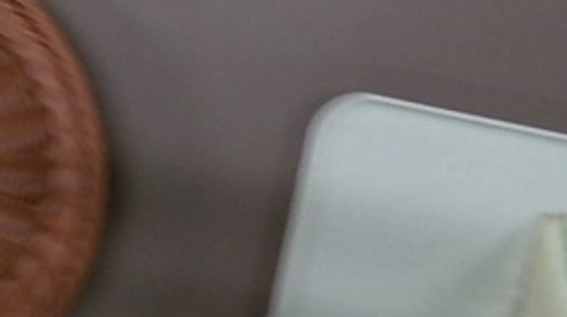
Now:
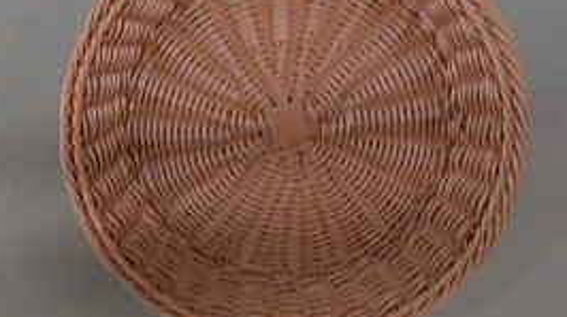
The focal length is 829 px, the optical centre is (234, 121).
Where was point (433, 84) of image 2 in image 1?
[34, 159]
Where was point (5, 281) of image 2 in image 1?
out of view
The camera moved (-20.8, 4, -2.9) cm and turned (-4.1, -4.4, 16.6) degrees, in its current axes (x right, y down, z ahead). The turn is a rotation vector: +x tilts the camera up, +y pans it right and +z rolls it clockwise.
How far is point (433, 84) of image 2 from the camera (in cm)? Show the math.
Match in image 1: (34, 159)
Lens distortion: small
Without the rotation = (34, 159) rotated by (4.1, 4.4, -16.6) degrees = (110, 146)
Shift in x = 110 - 433 = -323 px
Pixels from centre = 110 - 234 = -124 px
Depth = (focal length · move right - pixels from centre · move ahead) / shift = (829 · (-20.8) - (-124) · (-2.9)) / (-323) = (-17243.2 - 359.6) / (-323) = -17602.8 / (-323) = 54.5 cm
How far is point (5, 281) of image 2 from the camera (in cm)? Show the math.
Match in image 1: out of view, so can't triangulate
Estimated depth ≈ 59.9 cm
